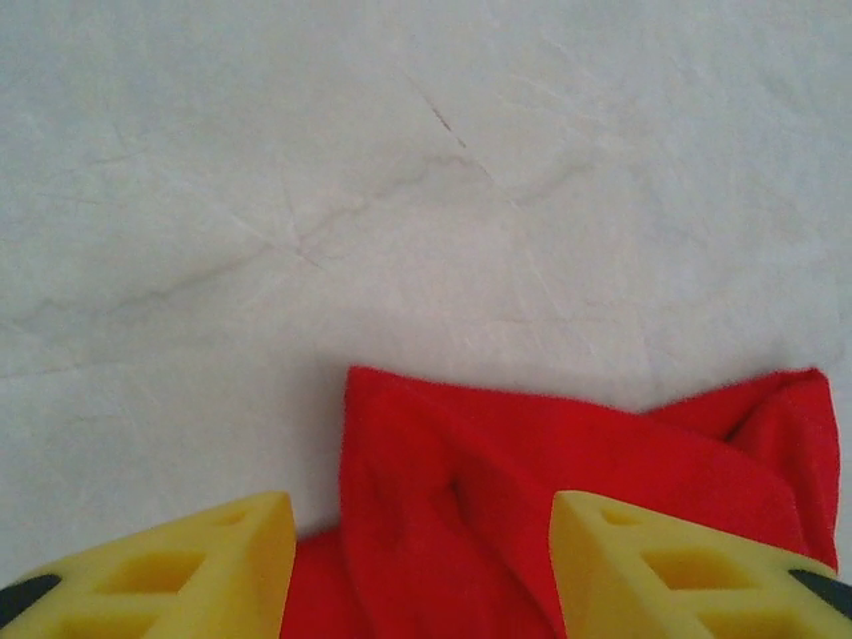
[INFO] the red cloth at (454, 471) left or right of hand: Right
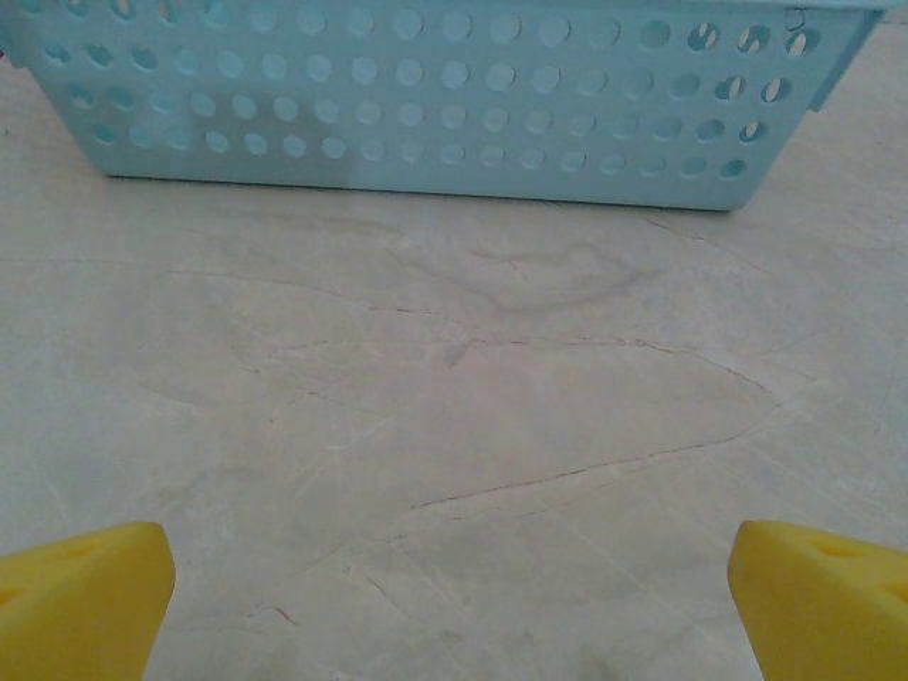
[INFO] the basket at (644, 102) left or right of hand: Right
